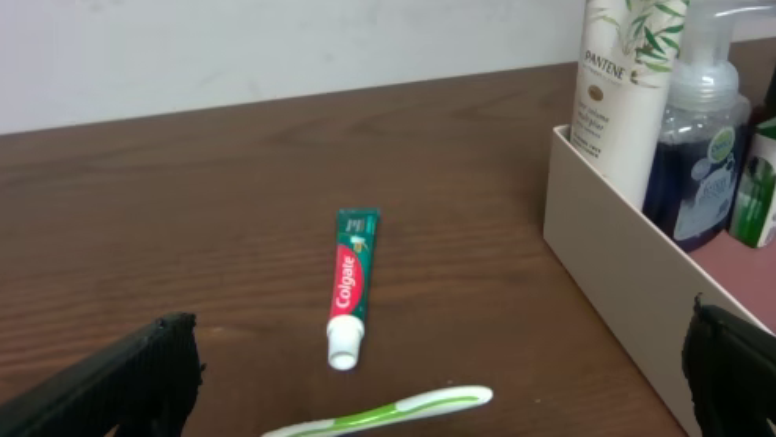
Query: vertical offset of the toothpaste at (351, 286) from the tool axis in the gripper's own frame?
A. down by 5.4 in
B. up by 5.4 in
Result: A
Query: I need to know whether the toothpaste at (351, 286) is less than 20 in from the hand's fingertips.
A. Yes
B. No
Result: A
